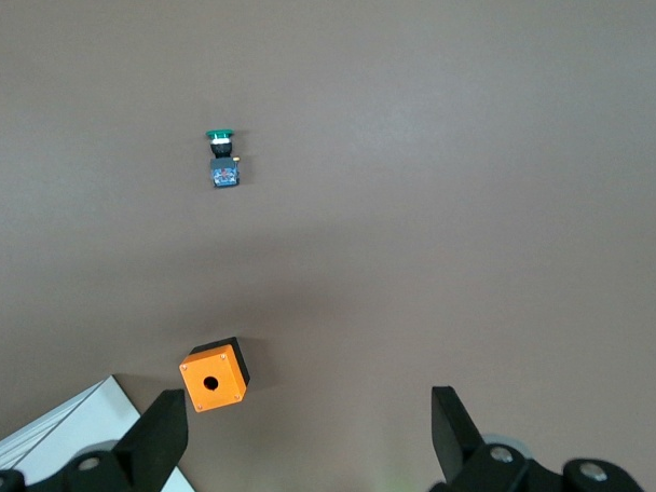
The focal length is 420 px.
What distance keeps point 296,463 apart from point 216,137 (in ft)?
1.775

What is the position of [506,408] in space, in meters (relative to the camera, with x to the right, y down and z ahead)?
(0.294, 0.268, 0.679)

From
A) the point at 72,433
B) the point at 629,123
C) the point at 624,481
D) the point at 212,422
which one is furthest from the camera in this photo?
the point at 212,422

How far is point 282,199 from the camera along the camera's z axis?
0.624 metres

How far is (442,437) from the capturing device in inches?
5.43

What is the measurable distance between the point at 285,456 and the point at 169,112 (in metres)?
0.578

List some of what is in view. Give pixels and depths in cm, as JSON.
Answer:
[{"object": "cabinet", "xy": [65, 437], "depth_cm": 53.1}, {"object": "green-capped button", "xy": [221, 156], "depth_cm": 59.5}]

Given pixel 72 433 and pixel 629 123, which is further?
pixel 629 123

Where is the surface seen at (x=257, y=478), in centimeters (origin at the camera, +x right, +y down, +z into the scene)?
(-12.0, 39.5, 71.0)

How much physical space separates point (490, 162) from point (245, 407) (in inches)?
21.45

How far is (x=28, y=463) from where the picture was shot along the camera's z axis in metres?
0.473

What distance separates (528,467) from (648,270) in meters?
0.698

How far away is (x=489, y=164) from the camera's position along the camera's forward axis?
0.610 m

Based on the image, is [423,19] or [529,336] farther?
[529,336]

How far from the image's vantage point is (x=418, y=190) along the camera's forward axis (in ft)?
2.029

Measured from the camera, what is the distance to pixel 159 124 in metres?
0.608

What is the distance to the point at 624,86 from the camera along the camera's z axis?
586 millimetres

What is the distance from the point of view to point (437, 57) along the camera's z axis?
22.99 inches
